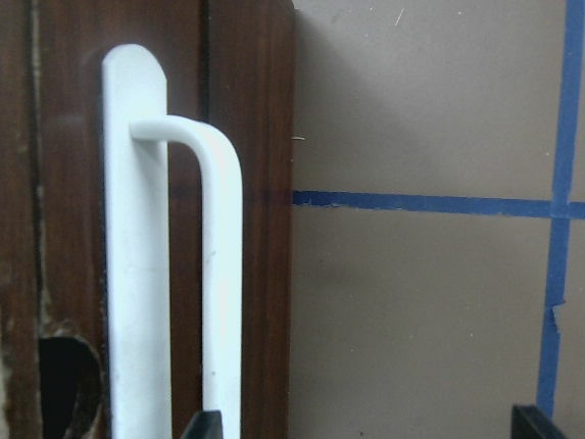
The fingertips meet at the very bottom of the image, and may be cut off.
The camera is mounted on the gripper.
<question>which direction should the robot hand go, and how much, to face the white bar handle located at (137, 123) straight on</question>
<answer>7.1 cm to the left, 9.8 cm up</answer>
